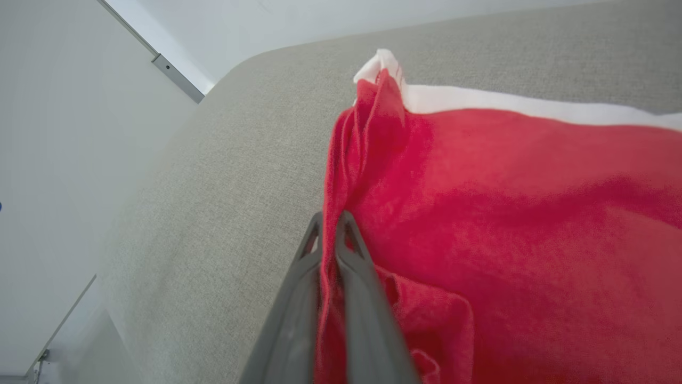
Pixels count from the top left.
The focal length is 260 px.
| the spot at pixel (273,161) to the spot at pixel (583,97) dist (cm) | 24 |
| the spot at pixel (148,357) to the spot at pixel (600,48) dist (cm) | 42 |
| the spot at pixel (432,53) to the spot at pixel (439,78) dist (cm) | 5 |
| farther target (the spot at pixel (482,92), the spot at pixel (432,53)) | spot at pixel (432,53) |
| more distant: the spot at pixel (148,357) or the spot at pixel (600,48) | spot at pixel (148,357) |
